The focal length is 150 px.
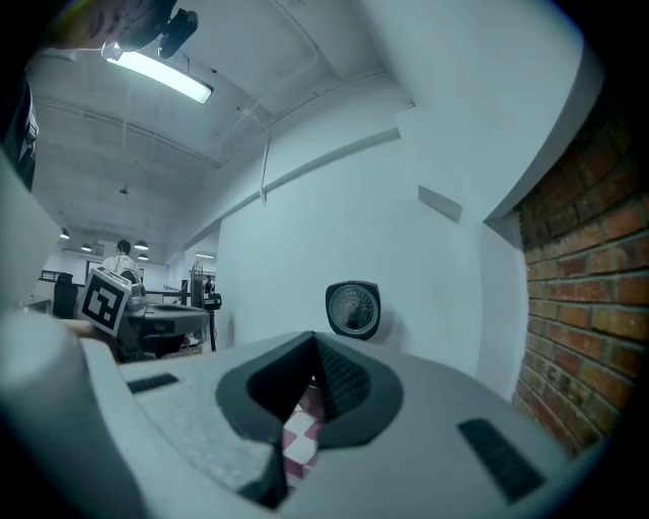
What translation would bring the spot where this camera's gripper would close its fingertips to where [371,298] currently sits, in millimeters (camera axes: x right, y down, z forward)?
(243, 117, 524)

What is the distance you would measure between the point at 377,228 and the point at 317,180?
61.0cm

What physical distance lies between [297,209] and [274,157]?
739 millimetres

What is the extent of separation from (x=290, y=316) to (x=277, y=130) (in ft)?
6.570

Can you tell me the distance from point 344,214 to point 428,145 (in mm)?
600

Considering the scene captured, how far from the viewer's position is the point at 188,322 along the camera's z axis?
0.574ft

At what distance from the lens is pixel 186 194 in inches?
119.79

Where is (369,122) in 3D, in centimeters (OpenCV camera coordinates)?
(37.1, -96.9, 83.6)

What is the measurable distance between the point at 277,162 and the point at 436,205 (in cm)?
137.6

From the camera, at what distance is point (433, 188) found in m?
0.535

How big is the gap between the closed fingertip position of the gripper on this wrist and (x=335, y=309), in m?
0.654

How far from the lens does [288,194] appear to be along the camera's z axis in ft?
4.114

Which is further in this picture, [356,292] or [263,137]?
[263,137]

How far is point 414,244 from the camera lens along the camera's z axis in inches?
27.09

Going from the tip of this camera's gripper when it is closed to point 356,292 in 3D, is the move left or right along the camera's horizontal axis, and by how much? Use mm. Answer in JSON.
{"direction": "right", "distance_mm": 185}

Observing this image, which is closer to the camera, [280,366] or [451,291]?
[280,366]

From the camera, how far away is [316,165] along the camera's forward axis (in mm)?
1107

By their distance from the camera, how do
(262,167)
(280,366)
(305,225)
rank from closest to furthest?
(280,366) < (305,225) < (262,167)

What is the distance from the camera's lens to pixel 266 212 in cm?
138.6

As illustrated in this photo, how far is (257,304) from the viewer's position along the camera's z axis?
127.9 cm

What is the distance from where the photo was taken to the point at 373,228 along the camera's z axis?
0.818 meters

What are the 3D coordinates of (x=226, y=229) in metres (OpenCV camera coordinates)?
(-1.200, -0.396, 1.851)

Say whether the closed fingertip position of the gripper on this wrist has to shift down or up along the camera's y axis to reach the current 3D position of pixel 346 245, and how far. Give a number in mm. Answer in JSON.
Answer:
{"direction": "up", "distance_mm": 133}

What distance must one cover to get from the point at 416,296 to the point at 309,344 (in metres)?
0.741

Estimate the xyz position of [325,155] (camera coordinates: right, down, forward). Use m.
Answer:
(0.060, -0.770, 1.009)

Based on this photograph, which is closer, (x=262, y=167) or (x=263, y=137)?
(x=262, y=167)

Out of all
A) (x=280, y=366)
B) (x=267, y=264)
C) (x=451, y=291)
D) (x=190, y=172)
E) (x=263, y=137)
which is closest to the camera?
(x=280, y=366)
